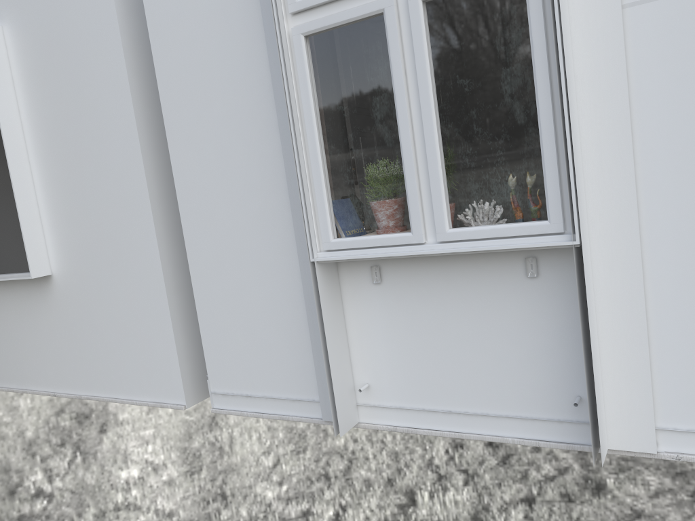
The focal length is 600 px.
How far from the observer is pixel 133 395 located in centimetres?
359

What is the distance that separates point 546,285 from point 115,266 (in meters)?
2.42

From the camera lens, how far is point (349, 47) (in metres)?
2.36

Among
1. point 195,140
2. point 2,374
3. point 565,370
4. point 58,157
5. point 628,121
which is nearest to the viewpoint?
point 628,121

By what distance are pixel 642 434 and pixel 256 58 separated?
220cm

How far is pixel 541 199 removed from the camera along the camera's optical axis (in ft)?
6.88

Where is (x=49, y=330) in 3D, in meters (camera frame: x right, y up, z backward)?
(-1.93, -0.47, -3.91)

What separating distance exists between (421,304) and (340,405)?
0.59 metres

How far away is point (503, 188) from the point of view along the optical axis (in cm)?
216

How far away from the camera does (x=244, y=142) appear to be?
2846 millimetres

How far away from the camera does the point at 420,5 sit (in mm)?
2171

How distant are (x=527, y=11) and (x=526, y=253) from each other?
0.85 m

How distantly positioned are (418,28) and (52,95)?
2.36 metres

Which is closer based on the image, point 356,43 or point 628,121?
point 628,121

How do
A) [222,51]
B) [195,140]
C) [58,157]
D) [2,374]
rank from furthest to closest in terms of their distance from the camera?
[2,374] → [58,157] → [195,140] → [222,51]

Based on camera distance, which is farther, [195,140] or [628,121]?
[195,140]

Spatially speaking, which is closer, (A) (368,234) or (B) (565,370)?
(B) (565,370)

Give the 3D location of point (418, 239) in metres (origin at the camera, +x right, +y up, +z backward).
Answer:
(0.27, 0.07, -2.33)

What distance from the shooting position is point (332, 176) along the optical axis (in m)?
2.50

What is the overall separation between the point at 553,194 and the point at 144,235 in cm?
220

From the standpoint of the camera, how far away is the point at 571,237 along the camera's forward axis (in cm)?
203

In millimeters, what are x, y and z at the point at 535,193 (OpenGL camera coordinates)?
(658, 226, -2103)

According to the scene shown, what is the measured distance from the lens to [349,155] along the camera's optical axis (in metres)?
2.45
